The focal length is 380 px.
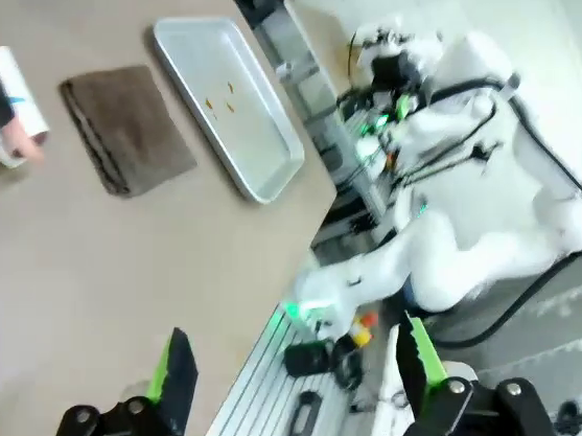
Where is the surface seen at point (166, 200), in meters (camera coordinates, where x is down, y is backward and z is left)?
(-0.024, -0.469, 0.160)

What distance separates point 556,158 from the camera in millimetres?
597

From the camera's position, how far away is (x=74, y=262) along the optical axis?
0.326 meters

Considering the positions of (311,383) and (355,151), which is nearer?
(311,383)

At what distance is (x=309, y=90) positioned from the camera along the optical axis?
3.565 meters

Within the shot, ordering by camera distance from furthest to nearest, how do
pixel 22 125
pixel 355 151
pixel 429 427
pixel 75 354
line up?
1. pixel 355 151
2. pixel 75 354
3. pixel 22 125
4. pixel 429 427

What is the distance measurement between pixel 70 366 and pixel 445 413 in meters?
0.324

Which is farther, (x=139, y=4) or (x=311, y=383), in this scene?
(x=311, y=383)

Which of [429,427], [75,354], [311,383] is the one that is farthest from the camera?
[311,383]

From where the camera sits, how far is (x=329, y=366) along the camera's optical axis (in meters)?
0.835

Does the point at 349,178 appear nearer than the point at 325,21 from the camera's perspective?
Yes

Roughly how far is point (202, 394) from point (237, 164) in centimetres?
38.6

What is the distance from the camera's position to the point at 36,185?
1.027 feet

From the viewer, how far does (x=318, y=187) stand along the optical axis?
922mm

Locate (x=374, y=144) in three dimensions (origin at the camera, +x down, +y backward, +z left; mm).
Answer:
(-407, -2025, -460)

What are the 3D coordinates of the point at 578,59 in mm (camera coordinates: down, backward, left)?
(-1508, -2541, -2632)

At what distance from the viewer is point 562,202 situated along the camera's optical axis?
616mm

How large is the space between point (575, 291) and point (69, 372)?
390.9cm

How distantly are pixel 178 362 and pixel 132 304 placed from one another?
283 millimetres

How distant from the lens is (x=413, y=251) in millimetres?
796

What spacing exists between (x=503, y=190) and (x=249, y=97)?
3.273 m

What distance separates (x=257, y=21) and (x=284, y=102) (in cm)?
332.3

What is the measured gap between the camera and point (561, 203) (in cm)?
61.6
